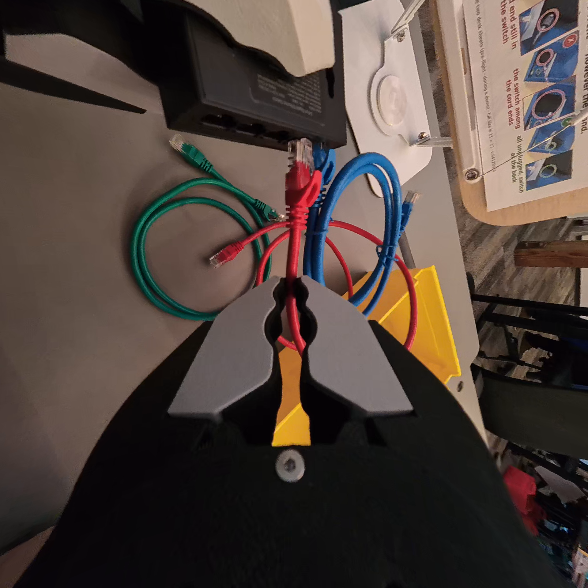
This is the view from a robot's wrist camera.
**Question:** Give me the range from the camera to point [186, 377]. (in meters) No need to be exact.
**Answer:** 0.07 m.

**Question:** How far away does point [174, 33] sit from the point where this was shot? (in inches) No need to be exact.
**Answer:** 3 in.

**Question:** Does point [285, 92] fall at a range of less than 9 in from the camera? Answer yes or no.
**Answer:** Yes.

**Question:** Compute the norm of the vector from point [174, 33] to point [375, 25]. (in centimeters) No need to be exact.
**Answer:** 40 cm.

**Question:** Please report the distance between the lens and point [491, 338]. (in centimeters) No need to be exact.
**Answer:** 247 cm.

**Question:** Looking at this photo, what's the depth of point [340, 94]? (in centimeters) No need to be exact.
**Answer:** 12 cm.

